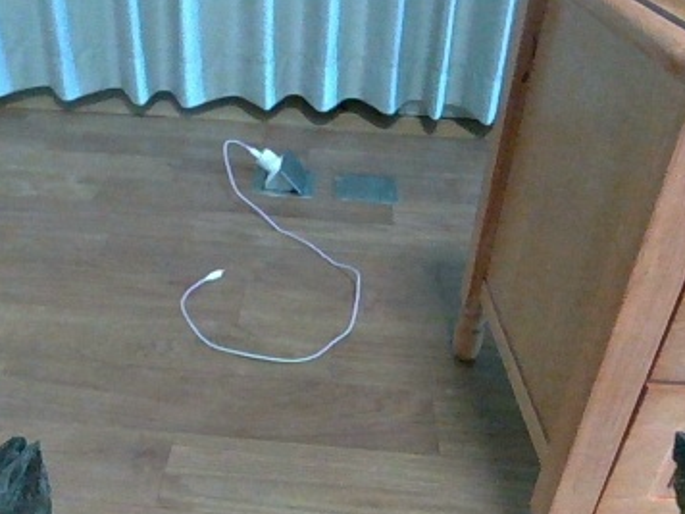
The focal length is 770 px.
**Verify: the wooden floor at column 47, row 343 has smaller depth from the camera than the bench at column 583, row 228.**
No

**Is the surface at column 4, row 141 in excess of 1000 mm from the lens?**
Yes

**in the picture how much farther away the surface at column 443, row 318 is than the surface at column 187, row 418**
My estimate is 233 mm.

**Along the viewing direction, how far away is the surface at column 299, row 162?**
Looks like 1600 mm.

